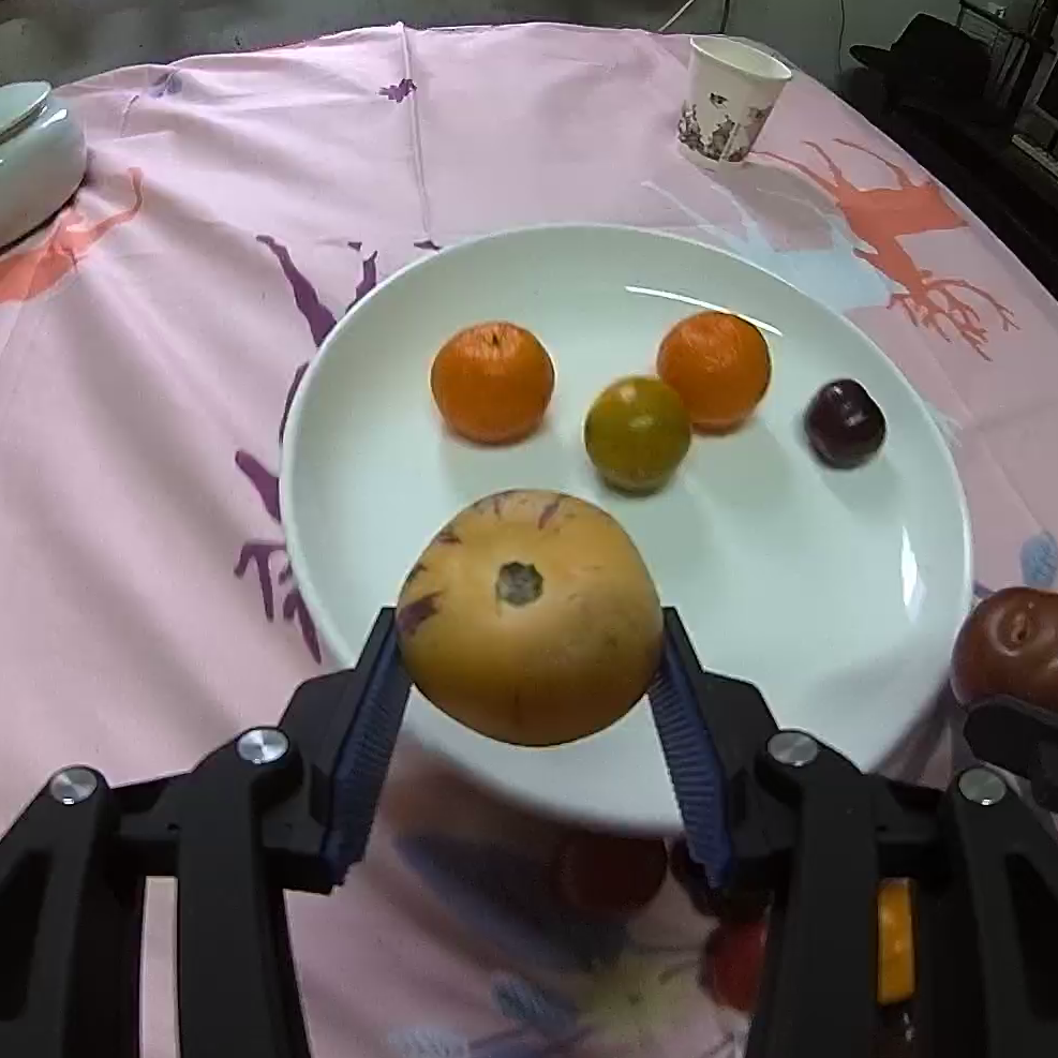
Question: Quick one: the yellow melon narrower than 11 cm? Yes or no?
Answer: yes

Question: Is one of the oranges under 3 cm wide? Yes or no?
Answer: no

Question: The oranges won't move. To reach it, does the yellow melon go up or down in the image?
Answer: up

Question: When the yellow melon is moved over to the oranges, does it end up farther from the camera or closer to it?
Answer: farther

